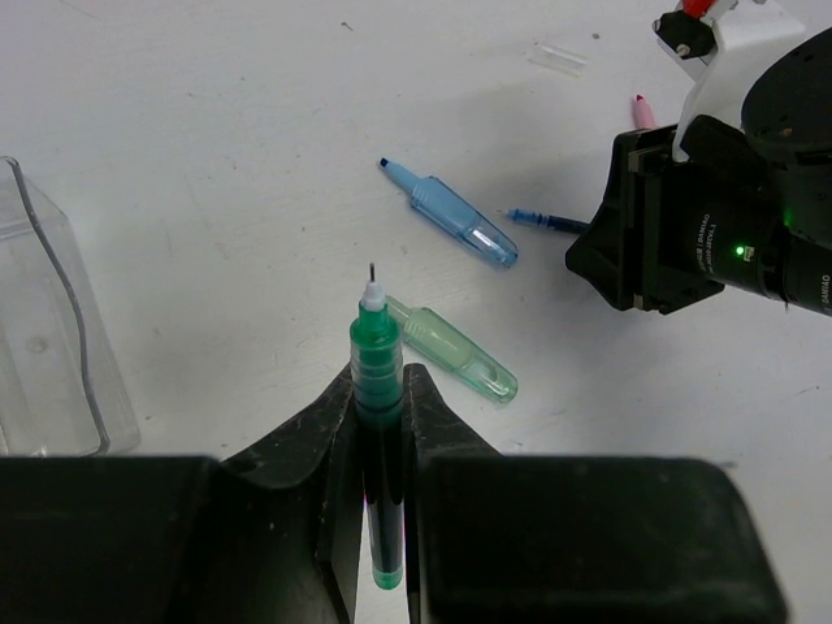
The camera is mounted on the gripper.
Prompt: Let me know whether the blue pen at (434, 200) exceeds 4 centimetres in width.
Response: No

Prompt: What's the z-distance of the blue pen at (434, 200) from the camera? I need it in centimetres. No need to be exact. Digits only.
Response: 35

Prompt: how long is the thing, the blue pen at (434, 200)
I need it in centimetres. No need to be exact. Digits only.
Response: 12

